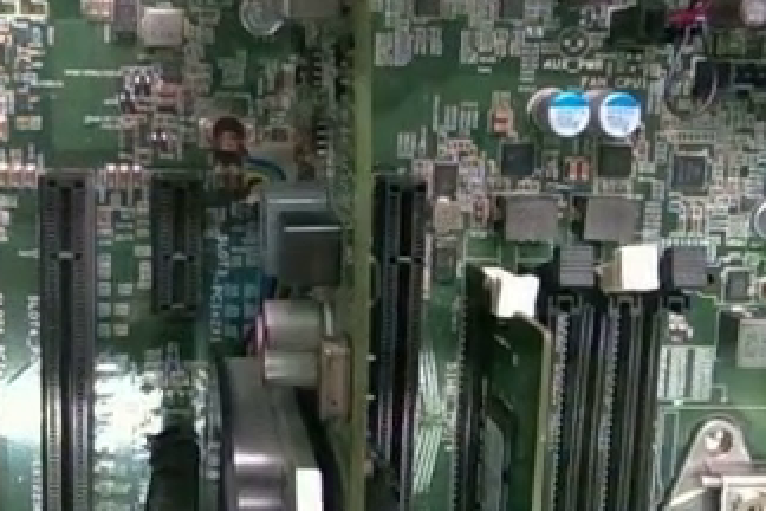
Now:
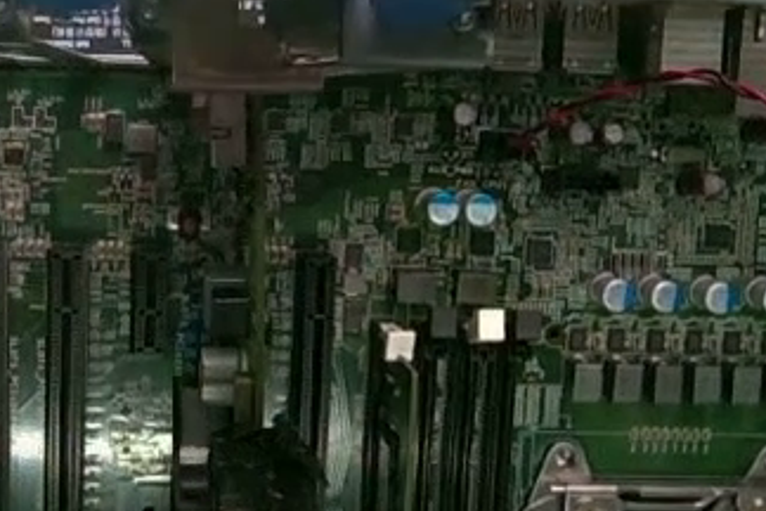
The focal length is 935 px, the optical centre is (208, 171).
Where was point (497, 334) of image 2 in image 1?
[647, 280]
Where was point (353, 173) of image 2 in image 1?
[444, 71]
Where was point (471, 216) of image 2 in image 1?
[607, 124]
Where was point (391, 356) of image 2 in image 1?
[504, 311]
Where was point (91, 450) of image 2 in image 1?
[102, 440]
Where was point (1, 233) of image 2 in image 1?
out of view
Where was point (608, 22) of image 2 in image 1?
out of view
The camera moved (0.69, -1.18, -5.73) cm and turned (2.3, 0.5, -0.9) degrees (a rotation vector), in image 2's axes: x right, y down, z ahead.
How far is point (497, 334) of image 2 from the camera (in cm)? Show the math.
Match in image 1: (647, 280)
Lens distortion: small
With the camera's turn undone = (647, 280) rotated by (-2.3, -0.5, 0.9) degrees = (637, 325)
Shift in x = 637 − 497 = 140 px
Pixels from centre = 637 − 208 = 429 px
Depth = (focal length × move right − pixels from centre × move ahead) ÷ shift = (935 × 0.69 − 429 × (-5.73)) ÷ 140 = (645.15 − (-2458.17)) ÷ 140 = 3103.32 ÷ 140 = 22.2 cm
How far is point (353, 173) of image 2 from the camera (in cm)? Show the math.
Match in image 1: (444, 71)
Lens distortion: small
With the camera's turn undone = (444, 71) rotated by (-2.3, -0.5, 0.9) degrees = (436, 113)
Shift in x = 436 − 353 = 83 px
Pixels from centre = 436 − 208 = 228 px
Depth = (focal length × move right − pixels from centre × move ahead) ÷ shift = (935 × 0.69 − 228 × (-5.73)) ÷ 83 = (645.15 − (-1306.44)) ÷ 83 = 1951.59 ÷ 83 = 23.5 cm
